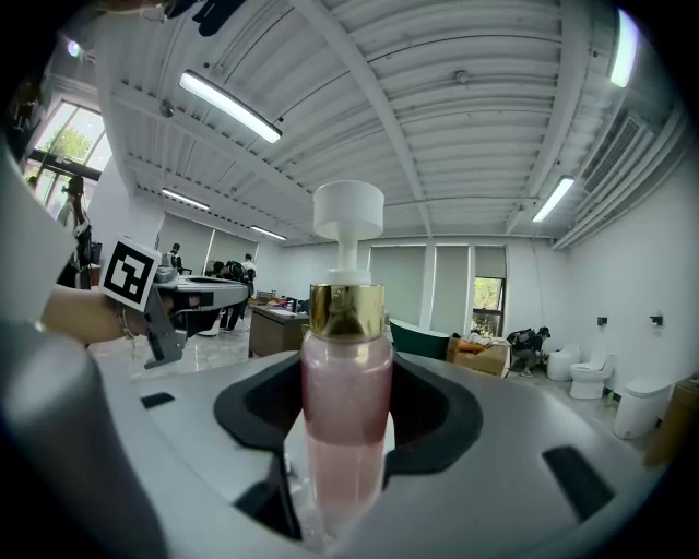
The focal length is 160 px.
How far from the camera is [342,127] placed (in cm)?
145.7

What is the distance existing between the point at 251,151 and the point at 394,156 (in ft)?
6.488

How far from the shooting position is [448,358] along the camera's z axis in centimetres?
253.8

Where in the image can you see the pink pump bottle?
[346,382]

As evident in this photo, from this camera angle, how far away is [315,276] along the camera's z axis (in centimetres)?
542.8

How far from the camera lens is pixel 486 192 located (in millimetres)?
1936

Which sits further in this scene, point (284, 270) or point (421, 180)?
point (284, 270)

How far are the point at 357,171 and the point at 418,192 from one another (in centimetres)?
95.3

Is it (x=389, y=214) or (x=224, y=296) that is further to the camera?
(x=389, y=214)

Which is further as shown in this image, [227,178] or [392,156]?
[227,178]

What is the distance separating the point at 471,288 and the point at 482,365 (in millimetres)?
1800

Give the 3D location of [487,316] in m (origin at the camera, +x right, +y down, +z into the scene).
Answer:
(2.987, 0.889, 2.918)

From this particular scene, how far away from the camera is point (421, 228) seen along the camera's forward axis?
11.796 ft

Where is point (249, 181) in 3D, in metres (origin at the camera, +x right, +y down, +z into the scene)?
(-1.873, -1.750, 2.582)

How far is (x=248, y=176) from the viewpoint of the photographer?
2415 mm

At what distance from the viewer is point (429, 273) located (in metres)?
3.621

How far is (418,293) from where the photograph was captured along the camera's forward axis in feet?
12.164

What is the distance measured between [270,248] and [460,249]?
6256 millimetres
